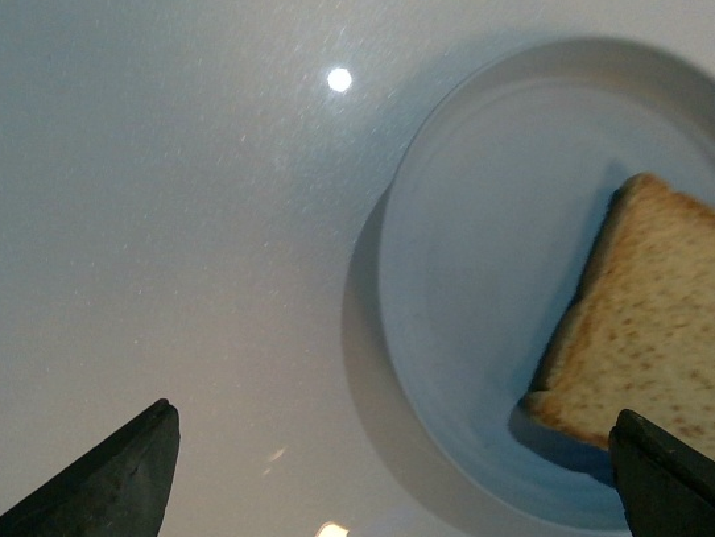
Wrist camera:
The plate @ <490, 252> lies roughly 0.14 m from the fingertips.
Measured sideways from the fingers, the position of the bread @ <674, 345> is 0.12 m right.
The distance from the camera to the bread @ <674, 345> is 0.20 m.
